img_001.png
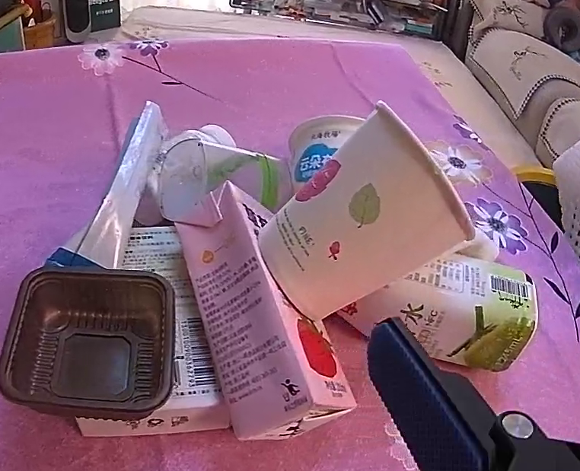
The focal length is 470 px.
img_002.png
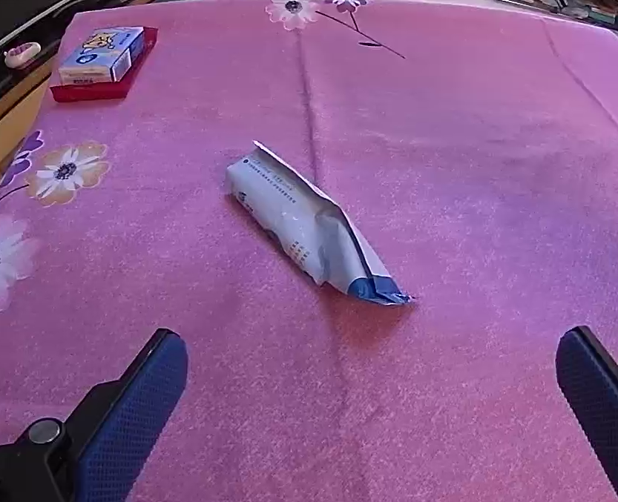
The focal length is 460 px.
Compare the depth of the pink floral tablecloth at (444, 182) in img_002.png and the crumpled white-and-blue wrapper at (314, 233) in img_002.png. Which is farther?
pink floral tablecloth
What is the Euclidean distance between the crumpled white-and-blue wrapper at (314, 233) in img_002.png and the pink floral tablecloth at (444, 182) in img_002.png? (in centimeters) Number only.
10.0
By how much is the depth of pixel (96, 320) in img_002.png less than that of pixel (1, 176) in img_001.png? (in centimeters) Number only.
10.6
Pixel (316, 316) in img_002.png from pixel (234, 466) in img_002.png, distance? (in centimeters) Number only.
8.1
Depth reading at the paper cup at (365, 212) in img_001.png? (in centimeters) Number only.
19.1
